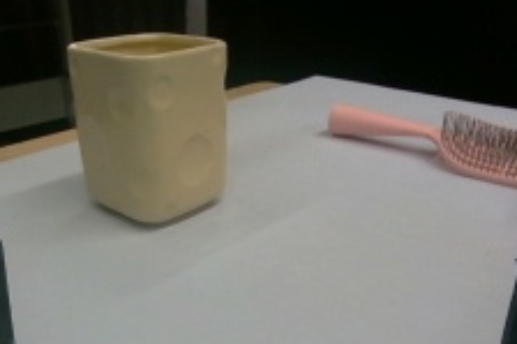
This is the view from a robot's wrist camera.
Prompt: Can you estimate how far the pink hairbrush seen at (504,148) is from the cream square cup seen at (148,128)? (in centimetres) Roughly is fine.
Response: 31 cm.

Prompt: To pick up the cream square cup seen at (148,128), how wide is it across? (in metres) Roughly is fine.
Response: 0.10 m.

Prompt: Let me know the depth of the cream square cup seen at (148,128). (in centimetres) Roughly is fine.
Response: 30 cm.

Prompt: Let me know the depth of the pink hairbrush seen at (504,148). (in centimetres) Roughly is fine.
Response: 42 cm.

